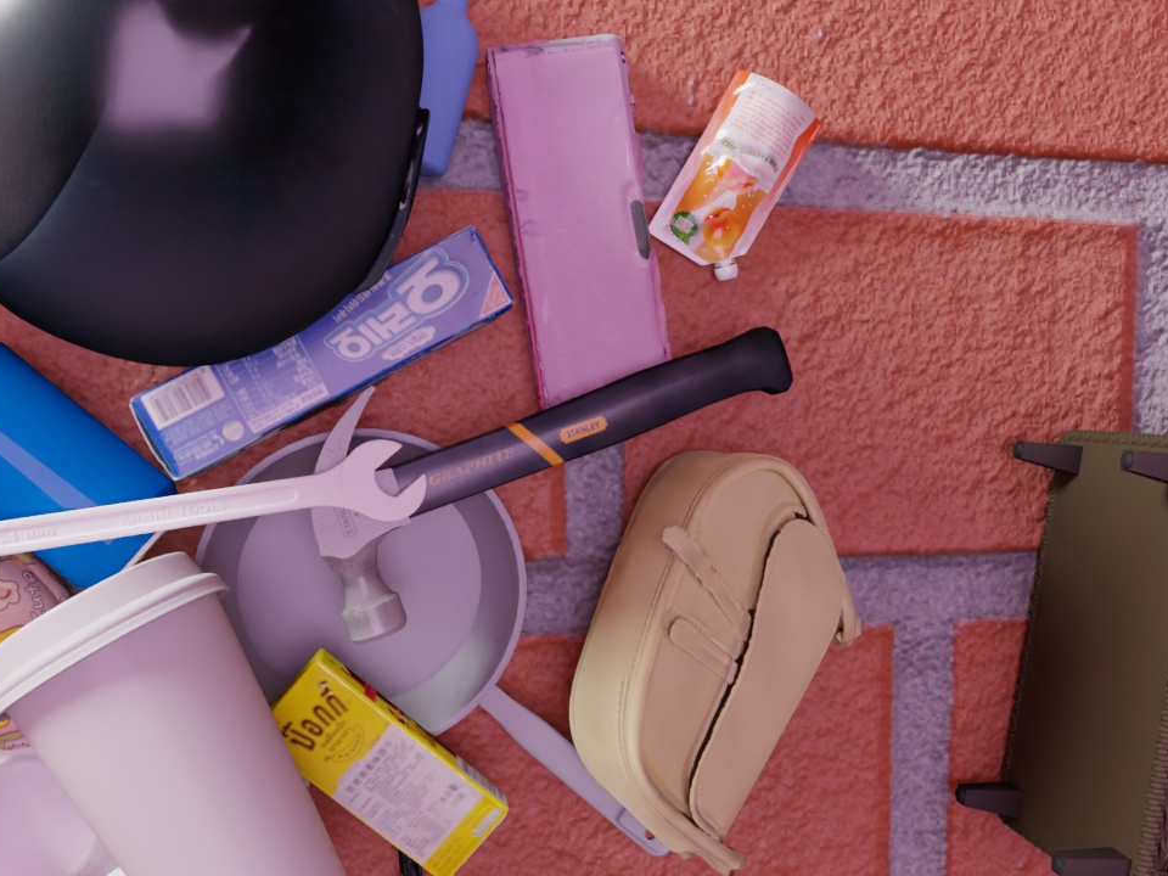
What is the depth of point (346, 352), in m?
0.64
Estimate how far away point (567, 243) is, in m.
0.69
